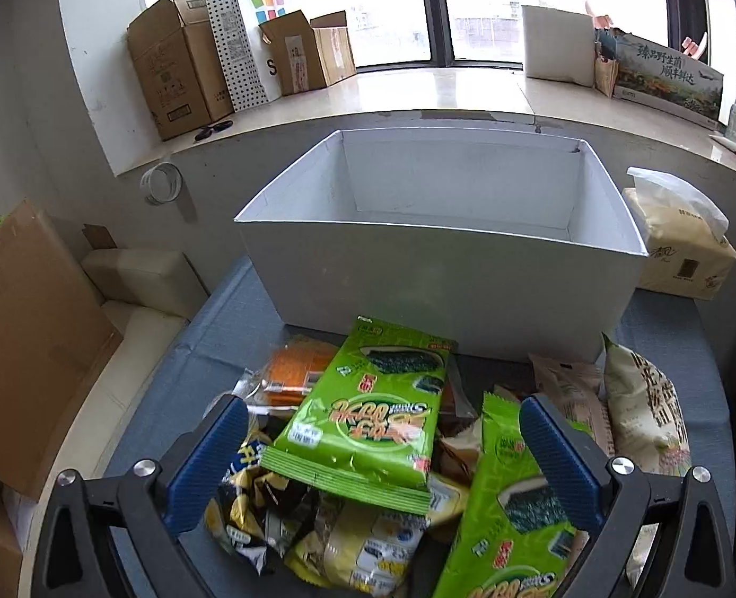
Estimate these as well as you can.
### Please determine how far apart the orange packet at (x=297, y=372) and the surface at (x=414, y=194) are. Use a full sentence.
A string stretched from the orange packet at (x=297, y=372) to the surface at (x=414, y=194) would measure 27.0 cm.

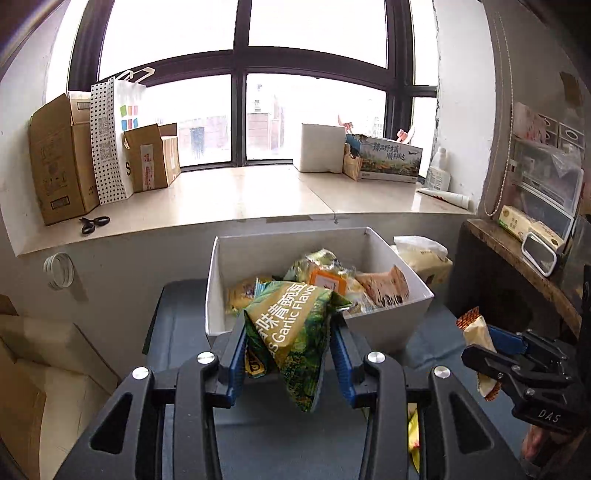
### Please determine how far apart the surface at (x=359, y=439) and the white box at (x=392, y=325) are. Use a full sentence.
A string stretched from the surface at (x=359, y=439) to the white box at (x=392, y=325) would measure 15.8 cm.

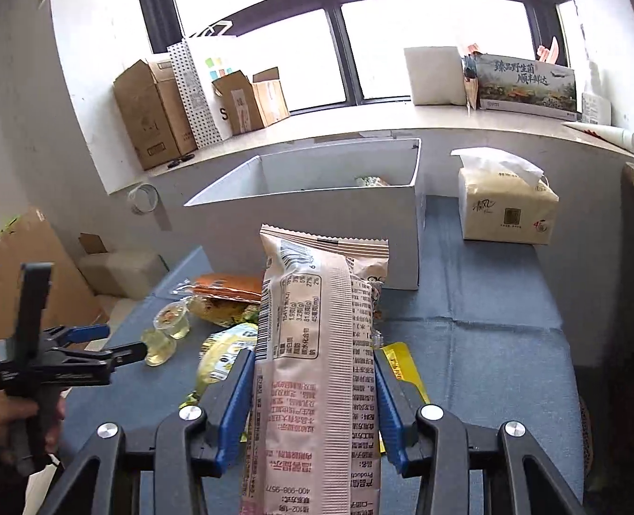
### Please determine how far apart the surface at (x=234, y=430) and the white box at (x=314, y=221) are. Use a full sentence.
A string stretched from the surface at (x=234, y=430) to the white box at (x=314, y=221) would measure 24.0 cm.

